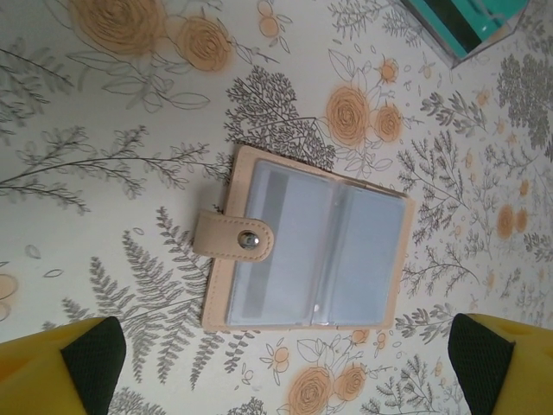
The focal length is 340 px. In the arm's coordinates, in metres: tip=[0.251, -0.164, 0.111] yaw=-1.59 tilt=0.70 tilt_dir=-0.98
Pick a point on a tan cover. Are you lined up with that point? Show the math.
Tan cover: at (219, 285)
Going straight down, the gripper lands at: (177, 264)
Gap right in the image: about 0.022 m
Gap up in the image: about -0.015 m
Image right, in the arm's axes = (cos(yaw), sin(yaw)) = (cos(-1.59), sin(-1.59)) = (-0.019, -1.000)
Image up, in the arm's axes = (-sin(yaw), cos(yaw)) = (1.000, -0.019)
Move = gap right * image right + gap up * image up = 0.022 * (-0.019, -1.000) + (-0.015) * (1.000, -0.019) = (-0.015, -0.022) m
Target = tip + move = (0.251, -0.164) + (-0.015, -0.022) = (0.236, -0.186) m
Length of the move = sqrt((-0.015)^2 + (-0.022)^2) = 0.027 m
Lined up (within 0.02 m)? 0.027 >= 0.02, so no
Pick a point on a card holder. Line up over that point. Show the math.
Card holder: at (321, 265)
Going straight down, the gripper lands at: (177, 264)
Gap right in the image: about 0.090 m
Gap up in the image: about -0.012 m
Image right, in the arm's axes = (cos(yaw), sin(yaw)) = (cos(-1.59), sin(-1.59)) = (-0.019, -1.000)
Image up, in the arm's axes = (-sin(yaw), cos(yaw)) = (1.000, -0.019)
Move = gap right * image right + gap up * image up = 0.090 * (-0.019, -1.000) + (-0.012) * (1.000, -0.019) = (-0.014, -0.090) m
Target = tip + move = (0.251, -0.164) + (-0.014, -0.090) = (0.237, -0.254) m
Length of the move = sqrt((-0.014)^2 + (-0.090)^2) = 0.091 m
Lined up before the move (within 0.02 m)? 0.091 >= 0.02, so no
